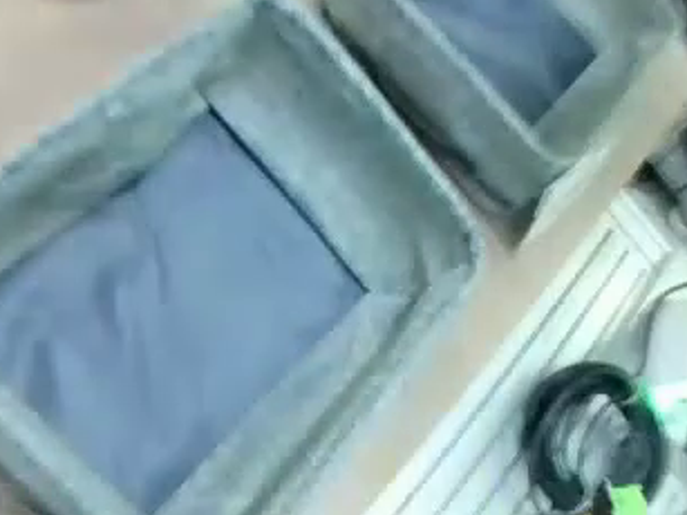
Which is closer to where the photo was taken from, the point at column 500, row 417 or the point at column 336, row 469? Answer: point at column 336, row 469
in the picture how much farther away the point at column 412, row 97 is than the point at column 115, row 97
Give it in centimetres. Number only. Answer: 19.4
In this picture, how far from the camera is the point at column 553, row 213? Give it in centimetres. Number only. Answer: 61.2
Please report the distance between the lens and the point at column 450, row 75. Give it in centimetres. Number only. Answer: 54.8
